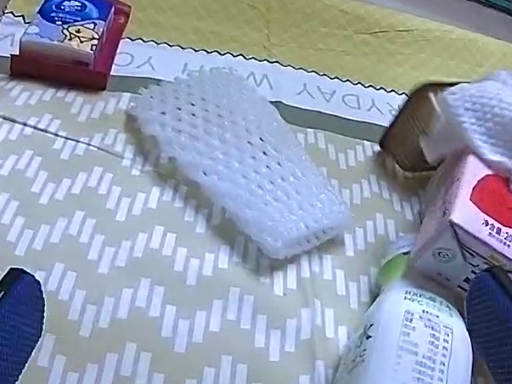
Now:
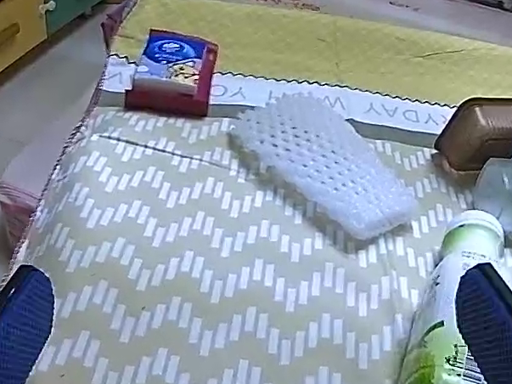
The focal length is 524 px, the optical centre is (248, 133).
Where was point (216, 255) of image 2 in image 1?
[93, 270]
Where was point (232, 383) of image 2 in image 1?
out of view
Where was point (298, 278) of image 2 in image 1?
[193, 306]
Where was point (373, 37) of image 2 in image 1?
[313, 8]
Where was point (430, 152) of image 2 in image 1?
[371, 148]
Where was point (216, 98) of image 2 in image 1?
[119, 69]
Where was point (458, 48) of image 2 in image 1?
[410, 26]
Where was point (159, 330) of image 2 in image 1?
hidden
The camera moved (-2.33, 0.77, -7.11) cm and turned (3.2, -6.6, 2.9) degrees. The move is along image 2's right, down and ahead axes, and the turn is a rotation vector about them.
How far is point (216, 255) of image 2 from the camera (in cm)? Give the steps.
In image 1: (93, 270)
Lens distortion: too large to triangulate
Depth by eye ≈ 30.5 cm
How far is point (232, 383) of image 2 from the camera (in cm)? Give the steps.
In image 1: out of view, so can't triangulate
Depth by eye ≈ 23.8 cm
